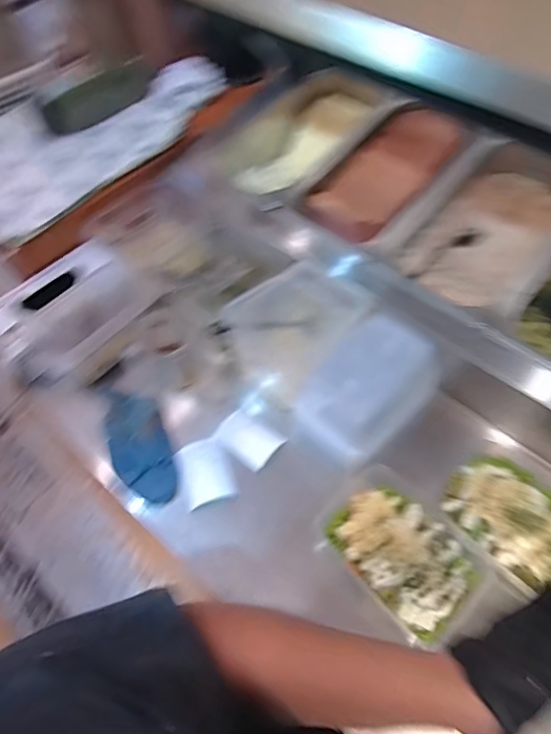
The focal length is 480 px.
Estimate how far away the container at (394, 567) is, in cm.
53.1
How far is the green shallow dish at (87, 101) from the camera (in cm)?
85.2
